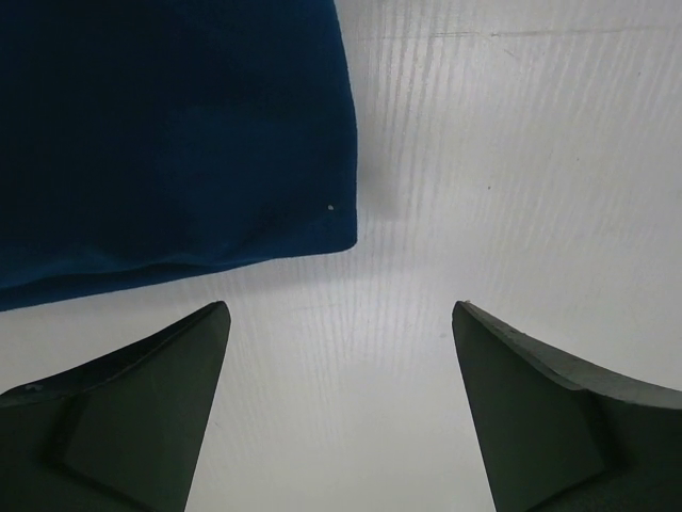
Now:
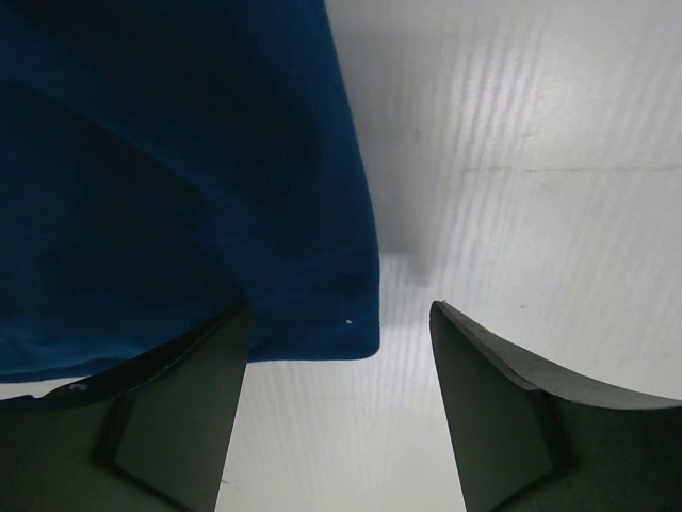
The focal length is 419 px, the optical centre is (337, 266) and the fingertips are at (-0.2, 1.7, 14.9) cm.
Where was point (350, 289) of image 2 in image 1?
[329, 168]
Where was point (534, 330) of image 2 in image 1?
[500, 212]
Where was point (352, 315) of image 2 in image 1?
[331, 200]
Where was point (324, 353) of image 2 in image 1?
[301, 247]
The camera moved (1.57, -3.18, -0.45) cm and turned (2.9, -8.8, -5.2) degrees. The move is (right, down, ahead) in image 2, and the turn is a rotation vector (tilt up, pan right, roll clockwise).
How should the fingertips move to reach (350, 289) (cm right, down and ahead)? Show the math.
Same point in image 1: (329, 168)
Lens distortion: small
With the camera's turn undone = (329, 168) rotated by (-2.9, 8.8, 5.2) degrees = (401, 192)
Shift in y = 192 - 289 = -97 px
Pixels from centre = 192 - 266 = -74 px
Depth = (focal length * move down - pixels from centre * move ahead) / shift = (419 * (-3.18) - (-74) * (-0.45)) / (-97) = (-1332.42 - 33.3) / (-97) = -1365.72 / (-97) = 14.1 cm
Right of the camera = (x - centre x) * depth / focal length = (350 - 337) * 14.1 / 419 = 0.4 cm
Down from the camera = (y - centre y) * depth / focal length = (289 - 266) * 14.1 / 419 = 0.8 cm
Offset = (right, down, depth) - fingertips = (0.4, 0.8, 14.1) - (-0.2, 1.7, 14.9) = (0.6, -0.9, -0.8) cm
Is that point where the fingertips would close? maybe
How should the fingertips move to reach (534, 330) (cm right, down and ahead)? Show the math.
Same point in image 1: (500, 212)
Lens distortion: small
With the camera's turn undone = (500, 212) rotated by (-2.9, 8.8, 5.2) degrees = (582, 249)
Shift in y = 249 - 330 = -81 px
Pixels from centre = 249 - 266 = -17 px
Depth = (focal length * move down - pixels from centre * move ahead) / shift = (419 * (-3.18) - (-17) * (-0.45)) / (-81) = (-1332.42 - 7.65) / (-81) = -1340.07 / (-81) = 16.5 cm
Right of the camera = (x - centre x) * depth / focal length = (534 - 337) * 16.5 / 419 = 7.8 cm
Down from the camera = (y - centre y) * depth / focal length = (330 - 266) * 16.5 / 419 = 2.5 cm
Offset = (right, down, depth) - fingertips = (7.8, 2.5, 16.5) - (-0.2, 1.7, 14.9) = (8.0, 0.8, 1.6) cm
Is that point where the fingertips would close? no
